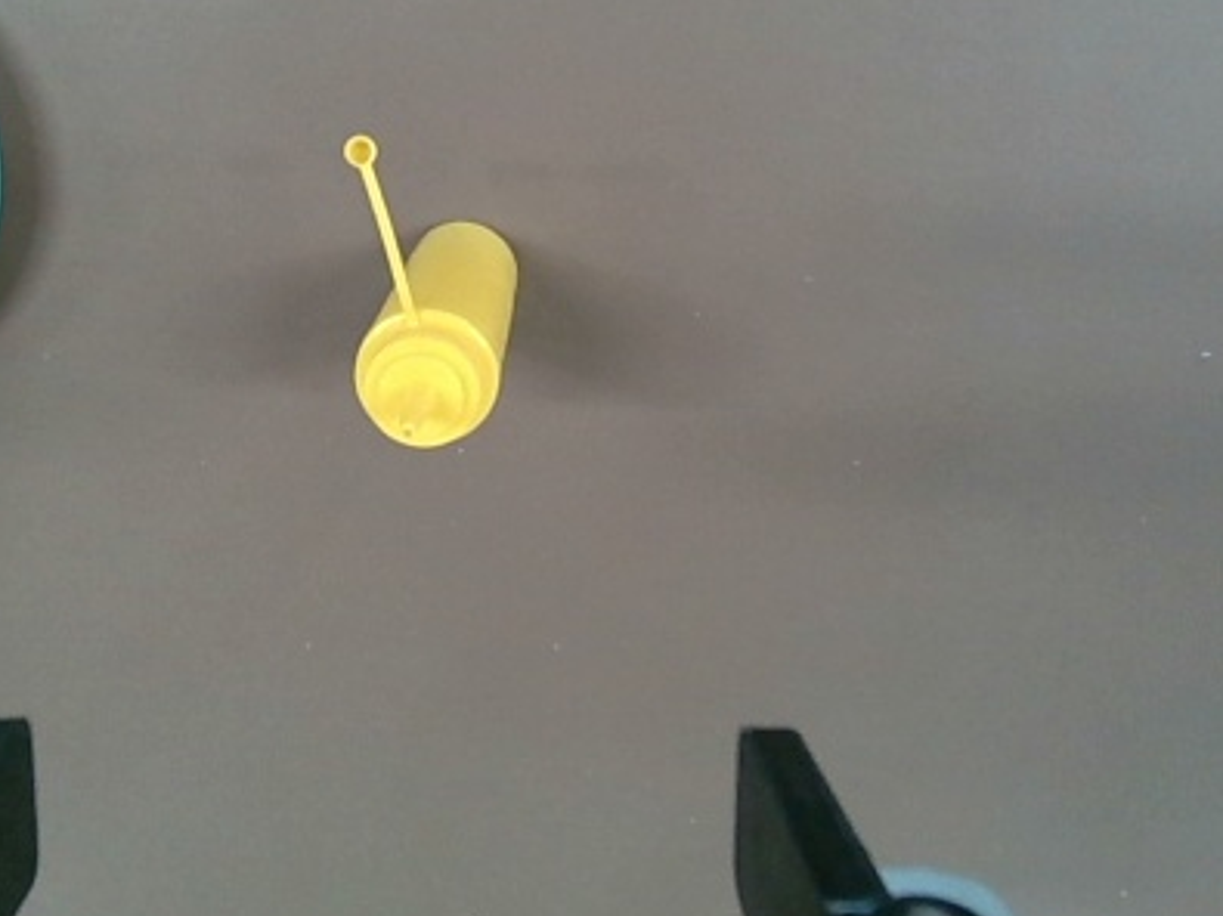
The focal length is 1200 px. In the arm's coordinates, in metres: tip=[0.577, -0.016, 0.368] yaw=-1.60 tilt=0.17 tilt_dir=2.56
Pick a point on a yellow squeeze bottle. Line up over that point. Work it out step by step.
Yellow squeeze bottle: pixel (428, 357)
Going straight down, the gripper lands at: (512, 248)
Error right in the picture ≈ -0.021 m
Error up in the picture ≈ -0.010 m
Picture right, in the arm's axes = (cos(yaw), sin(yaw)) = (cos(-1.60), sin(-1.60)) = (-0.029, -1.000)
Picture up, in the arm's axes = (-sin(yaw), cos(yaw)) = (1.000, -0.029)
Move = error right × picture right + error up × picture up = -0.021 × (-0.029, -1.000) + (-0.010) × (1.000, -0.029) = (-0.009, 0.021) m
Goal = tip + move = (0.577, -0.016) + (-0.009, 0.021) = (0.568, 0.005) m
Length of the move = √((-0.009)² + 0.021²) = 0.023 m
Lined up to begin with (within 0.02 m)? 0.023 ≥ 0.02, so no
